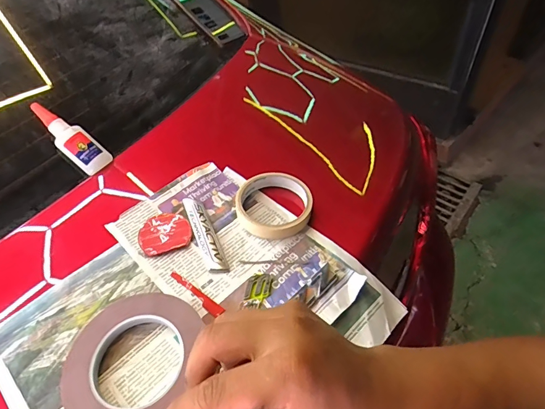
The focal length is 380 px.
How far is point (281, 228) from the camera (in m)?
0.43
